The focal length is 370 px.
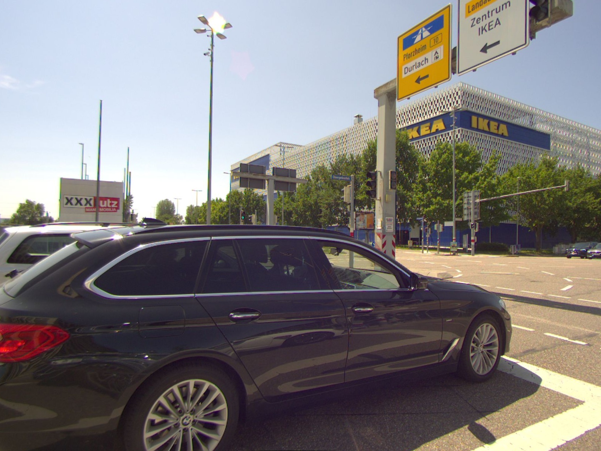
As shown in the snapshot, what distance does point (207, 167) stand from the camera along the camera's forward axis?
2319cm

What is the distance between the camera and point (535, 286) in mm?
10091

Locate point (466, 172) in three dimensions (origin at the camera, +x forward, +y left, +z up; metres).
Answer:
(49.80, -22.15, 6.83)

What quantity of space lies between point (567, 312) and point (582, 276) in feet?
25.8

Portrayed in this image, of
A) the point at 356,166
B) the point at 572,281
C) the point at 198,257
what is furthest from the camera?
the point at 356,166

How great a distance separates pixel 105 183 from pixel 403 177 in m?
51.4

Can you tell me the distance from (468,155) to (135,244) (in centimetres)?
5657

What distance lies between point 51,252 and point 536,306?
805 cm

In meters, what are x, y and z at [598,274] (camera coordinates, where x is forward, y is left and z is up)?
(13.76, -10.99, -1.73)

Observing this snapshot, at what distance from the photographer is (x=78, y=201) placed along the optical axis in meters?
32.5

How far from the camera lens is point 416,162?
64.8m

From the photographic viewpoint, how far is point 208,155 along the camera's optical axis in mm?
23213

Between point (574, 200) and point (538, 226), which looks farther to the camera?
point (538, 226)

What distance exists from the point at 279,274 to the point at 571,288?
960cm

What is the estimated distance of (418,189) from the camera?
5505 cm

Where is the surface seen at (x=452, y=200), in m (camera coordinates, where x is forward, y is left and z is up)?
(48.84, -19.91, 3.14)

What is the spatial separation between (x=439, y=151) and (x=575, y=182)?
1783 centimetres

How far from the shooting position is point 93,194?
33.0 m

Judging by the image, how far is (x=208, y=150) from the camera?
23.2 m

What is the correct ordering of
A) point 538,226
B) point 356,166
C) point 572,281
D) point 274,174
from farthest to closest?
1. point 356,166
2. point 538,226
3. point 274,174
4. point 572,281

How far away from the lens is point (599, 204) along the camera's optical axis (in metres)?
56.2

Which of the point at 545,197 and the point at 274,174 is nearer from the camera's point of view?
the point at 274,174
